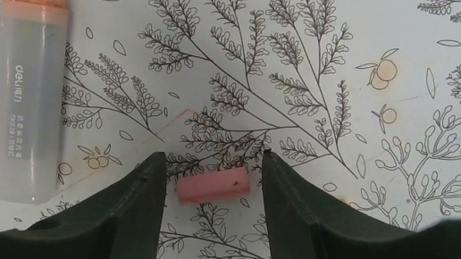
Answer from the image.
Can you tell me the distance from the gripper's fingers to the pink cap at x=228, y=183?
1.3 cm
